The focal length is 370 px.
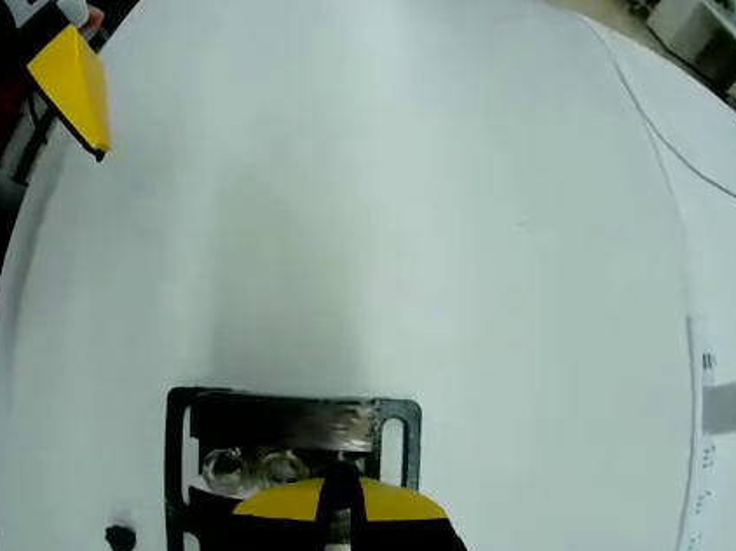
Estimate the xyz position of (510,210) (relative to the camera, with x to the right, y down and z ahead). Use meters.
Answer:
(0.096, -0.045, 0.235)

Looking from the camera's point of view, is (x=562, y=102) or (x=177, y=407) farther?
(x=562, y=102)

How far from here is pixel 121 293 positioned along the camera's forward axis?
0.624ft

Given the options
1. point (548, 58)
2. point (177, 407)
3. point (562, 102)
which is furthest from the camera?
point (548, 58)

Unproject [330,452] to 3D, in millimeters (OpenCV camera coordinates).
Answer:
(-14, 71, 136)

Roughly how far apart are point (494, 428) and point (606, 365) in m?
0.095

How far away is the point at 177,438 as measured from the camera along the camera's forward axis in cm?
16.4

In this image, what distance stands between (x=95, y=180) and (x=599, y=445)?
39.9cm

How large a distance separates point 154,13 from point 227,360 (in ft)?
1.326

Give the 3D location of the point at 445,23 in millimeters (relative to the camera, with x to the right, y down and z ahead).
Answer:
(84, -255, 306)

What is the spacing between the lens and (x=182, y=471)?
159mm

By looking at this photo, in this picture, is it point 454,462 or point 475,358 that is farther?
point 475,358

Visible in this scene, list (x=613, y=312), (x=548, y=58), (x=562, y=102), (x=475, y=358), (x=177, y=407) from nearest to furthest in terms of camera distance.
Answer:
(x=177, y=407) → (x=475, y=358) → (x=613, y=312) → (x=562, y=102) → (x=548, y=58)

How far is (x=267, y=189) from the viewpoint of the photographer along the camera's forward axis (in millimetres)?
222

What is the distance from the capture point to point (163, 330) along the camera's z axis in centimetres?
18.6

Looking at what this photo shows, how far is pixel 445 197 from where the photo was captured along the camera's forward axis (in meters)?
0.232

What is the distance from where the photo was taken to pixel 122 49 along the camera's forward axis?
0.879 ft

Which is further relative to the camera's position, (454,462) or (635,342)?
(635,342)

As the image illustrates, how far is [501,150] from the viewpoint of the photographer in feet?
0.827

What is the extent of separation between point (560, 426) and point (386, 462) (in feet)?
0.364

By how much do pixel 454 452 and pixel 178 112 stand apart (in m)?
0.300

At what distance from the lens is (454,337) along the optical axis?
20.2 cm
